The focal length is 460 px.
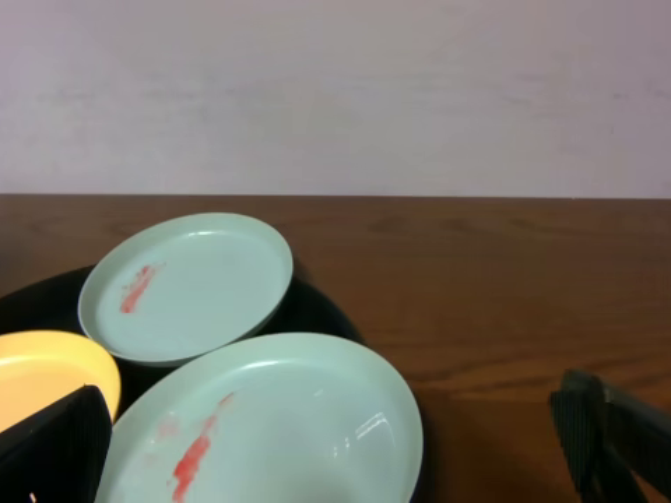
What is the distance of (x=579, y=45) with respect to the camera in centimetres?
50.9

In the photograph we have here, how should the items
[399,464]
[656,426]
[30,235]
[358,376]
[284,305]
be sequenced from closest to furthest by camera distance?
1. [656,426]
2. [399,464]
3. [358,376]
4. [284,305]
5. [30,235]

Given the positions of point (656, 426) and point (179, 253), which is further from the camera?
point (179, 253)

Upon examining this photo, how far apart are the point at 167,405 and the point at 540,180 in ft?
1.685

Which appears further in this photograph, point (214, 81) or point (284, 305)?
point (214, 81)

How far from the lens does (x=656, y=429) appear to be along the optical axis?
69 mm

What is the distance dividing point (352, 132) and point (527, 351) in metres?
0.345

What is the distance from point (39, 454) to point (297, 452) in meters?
0.211

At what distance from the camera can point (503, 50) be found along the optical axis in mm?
518

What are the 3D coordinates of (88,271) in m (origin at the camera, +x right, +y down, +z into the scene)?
(-0.237, 0.019, 0.426)

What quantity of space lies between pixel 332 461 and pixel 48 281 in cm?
32.2

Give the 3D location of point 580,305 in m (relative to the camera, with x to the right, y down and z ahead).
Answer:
(0.213, 0.047, 0.401)

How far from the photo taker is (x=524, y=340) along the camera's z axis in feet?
1.190

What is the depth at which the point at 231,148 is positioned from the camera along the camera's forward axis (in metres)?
0.601

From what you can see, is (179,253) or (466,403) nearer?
(466,403)

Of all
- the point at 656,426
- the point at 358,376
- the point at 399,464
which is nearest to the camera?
the point at 656,426

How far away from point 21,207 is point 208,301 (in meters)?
0.417

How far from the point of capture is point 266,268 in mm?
410

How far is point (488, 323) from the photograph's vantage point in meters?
0.383

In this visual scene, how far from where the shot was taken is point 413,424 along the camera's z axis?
25.4cm

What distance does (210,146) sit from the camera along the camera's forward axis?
0.602 meters

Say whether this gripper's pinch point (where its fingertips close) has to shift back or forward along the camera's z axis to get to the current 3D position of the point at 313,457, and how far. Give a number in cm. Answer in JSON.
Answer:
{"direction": "forward", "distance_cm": 16.7}

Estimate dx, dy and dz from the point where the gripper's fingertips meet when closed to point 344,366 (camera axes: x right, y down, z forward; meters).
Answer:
(0.010, 0.042, 0.207)

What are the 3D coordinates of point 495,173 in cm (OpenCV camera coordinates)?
(20.5, -10.0, 59.0)

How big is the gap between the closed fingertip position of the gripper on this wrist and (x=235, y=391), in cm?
22.8

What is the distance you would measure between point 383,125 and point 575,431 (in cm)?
51.8

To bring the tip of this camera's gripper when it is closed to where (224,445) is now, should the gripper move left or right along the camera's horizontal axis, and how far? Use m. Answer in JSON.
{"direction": "left", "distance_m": 0.063}
